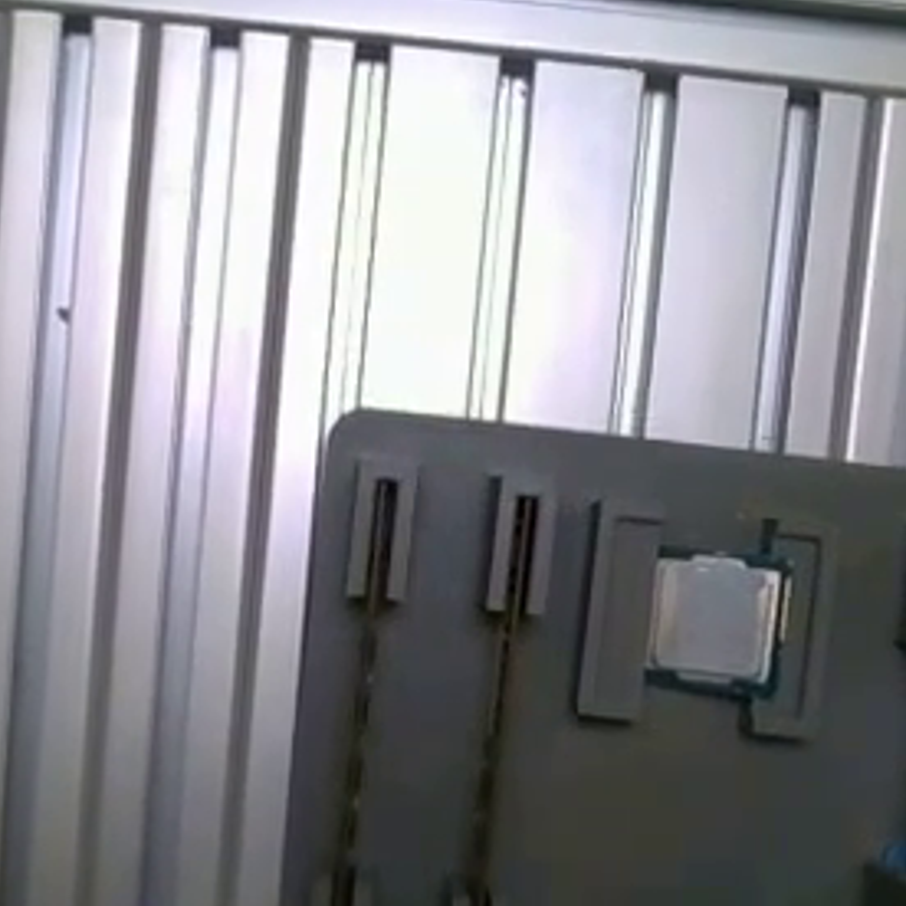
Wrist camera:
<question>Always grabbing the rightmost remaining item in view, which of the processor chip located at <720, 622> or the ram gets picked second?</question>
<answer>the ram</answer>
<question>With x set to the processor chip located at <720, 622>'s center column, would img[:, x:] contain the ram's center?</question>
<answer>no</answer>
